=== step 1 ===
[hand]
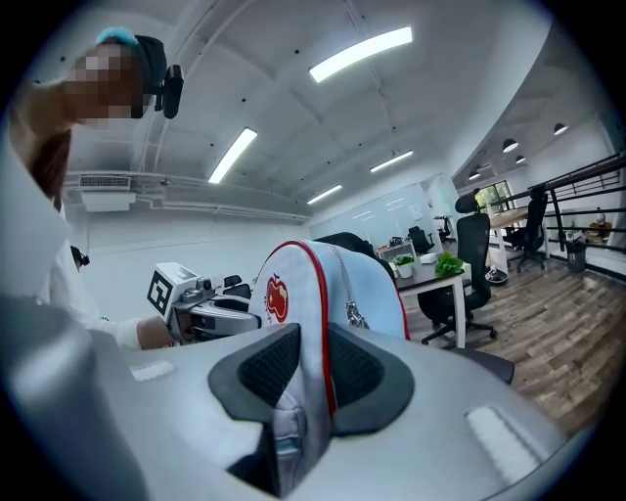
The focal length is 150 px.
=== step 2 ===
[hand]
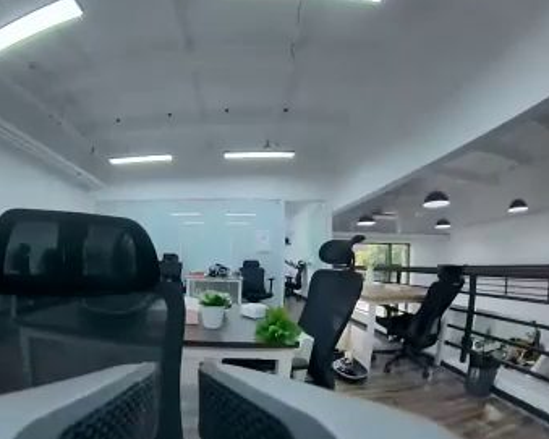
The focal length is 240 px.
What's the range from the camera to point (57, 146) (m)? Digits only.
3.10
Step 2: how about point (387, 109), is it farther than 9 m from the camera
No
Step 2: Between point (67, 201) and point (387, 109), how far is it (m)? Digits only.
5.91
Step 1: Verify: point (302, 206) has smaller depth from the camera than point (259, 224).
No
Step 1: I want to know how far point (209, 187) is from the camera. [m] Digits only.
2.94
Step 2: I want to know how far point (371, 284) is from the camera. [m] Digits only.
3.20
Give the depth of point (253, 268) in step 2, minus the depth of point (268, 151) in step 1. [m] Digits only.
1.89
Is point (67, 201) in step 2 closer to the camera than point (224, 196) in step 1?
No
